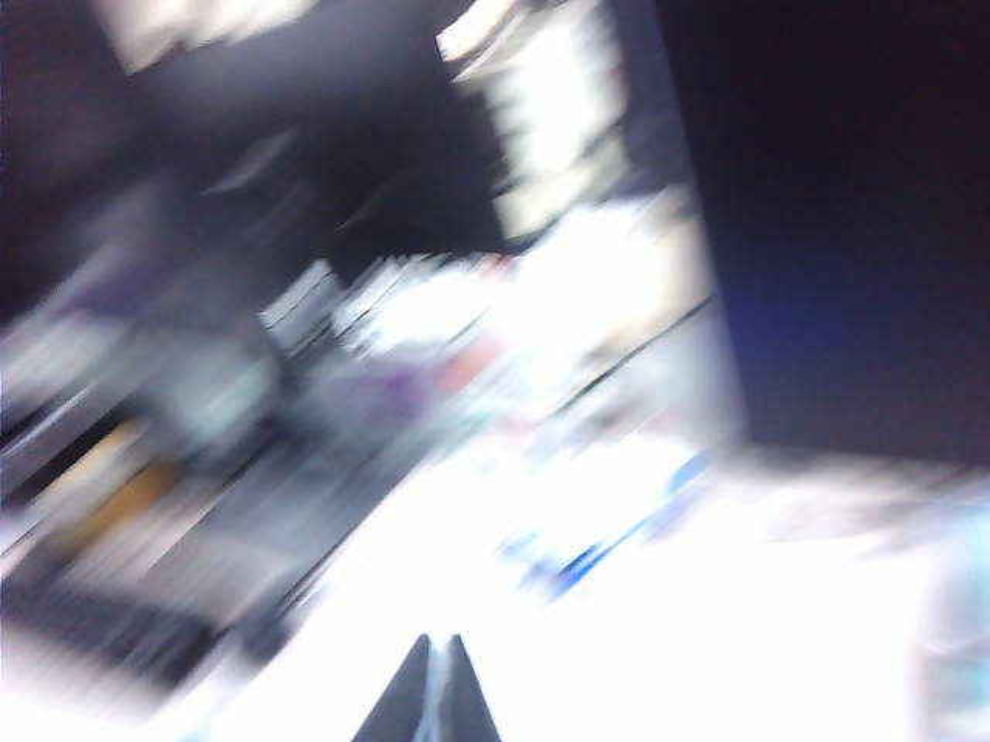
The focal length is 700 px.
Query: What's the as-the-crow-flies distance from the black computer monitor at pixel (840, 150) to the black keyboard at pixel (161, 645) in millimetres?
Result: 698
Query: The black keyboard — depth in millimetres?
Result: 674
